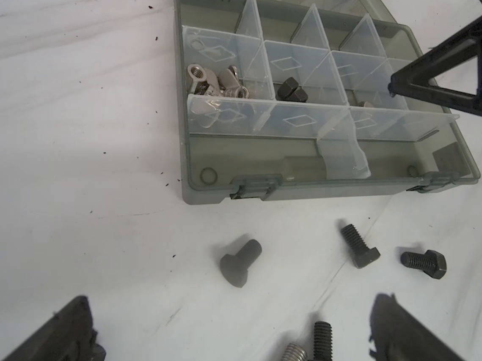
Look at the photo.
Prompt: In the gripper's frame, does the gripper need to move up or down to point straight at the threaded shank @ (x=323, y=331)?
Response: down

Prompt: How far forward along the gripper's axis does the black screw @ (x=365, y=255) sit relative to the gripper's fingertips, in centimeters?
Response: 11.8

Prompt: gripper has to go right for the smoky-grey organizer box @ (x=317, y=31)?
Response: Yes.

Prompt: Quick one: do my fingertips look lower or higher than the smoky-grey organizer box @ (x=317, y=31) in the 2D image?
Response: Lower.

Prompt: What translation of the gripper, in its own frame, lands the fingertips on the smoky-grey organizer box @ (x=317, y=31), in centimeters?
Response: 9.3 to the right / 5.7 up / 25.9 forward

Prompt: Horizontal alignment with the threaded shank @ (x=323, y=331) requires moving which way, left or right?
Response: right

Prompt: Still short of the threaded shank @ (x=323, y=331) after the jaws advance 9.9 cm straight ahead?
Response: No.

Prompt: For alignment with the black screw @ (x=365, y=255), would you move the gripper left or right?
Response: right

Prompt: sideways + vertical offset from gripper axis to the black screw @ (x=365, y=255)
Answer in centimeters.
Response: 11.6 to the right / 9.8 down

